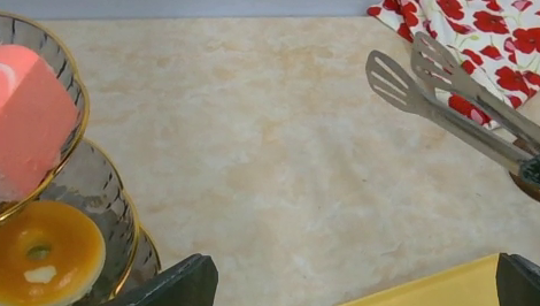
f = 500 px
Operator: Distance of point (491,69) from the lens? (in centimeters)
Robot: 65.5 centimeters
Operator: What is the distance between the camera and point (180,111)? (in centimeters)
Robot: 58.8 centimeters
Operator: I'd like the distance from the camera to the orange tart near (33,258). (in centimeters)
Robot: 29.7 centimeters
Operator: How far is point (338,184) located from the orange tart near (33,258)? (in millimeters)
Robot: 306 millimeters
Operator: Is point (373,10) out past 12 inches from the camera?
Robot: Yes
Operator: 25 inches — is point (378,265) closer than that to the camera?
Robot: Yes
